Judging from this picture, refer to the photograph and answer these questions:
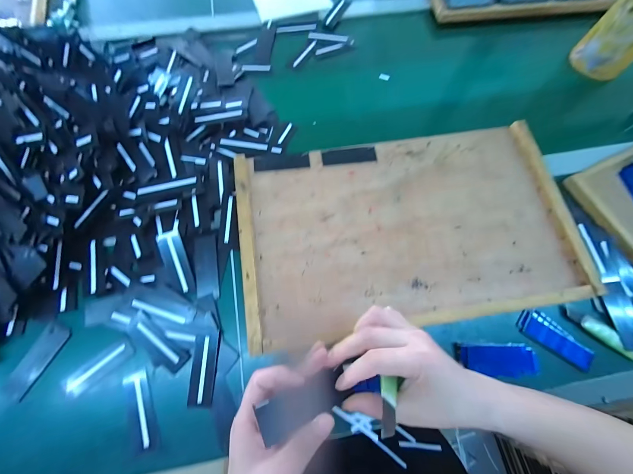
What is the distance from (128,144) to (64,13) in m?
0.402

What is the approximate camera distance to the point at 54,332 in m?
0.365

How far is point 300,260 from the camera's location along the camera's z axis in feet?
1.315

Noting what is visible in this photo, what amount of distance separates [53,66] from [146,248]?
31.1 centimetres

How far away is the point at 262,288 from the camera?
387 mm

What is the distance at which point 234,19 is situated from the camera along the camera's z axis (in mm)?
573

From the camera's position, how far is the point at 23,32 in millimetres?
406

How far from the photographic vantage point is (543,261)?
0.406 m

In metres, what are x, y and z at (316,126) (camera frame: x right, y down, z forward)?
(-0.001, -0.200, 0.491)

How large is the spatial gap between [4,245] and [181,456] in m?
0.350

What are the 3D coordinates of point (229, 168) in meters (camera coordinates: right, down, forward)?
(-0.144, -0.114, 0.451)

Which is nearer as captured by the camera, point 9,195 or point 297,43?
point 9,195

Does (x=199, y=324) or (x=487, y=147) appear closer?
(x=199, y=324)

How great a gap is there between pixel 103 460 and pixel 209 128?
476 mm

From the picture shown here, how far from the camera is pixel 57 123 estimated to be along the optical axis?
1.228 feet

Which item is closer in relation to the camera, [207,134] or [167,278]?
[167,278]

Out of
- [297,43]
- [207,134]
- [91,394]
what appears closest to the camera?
[91,394]

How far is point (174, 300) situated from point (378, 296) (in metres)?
0.282

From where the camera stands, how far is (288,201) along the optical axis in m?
0.432

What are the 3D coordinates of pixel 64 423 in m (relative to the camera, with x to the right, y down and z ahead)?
(-0.316, 0.234, 0.341)

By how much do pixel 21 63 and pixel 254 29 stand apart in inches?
15.27

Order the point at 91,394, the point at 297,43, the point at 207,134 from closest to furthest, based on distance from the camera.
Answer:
1. the point at 91,394
2. the point at 207,134
3. the point at 297,43

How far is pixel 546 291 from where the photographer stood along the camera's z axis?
386 mm
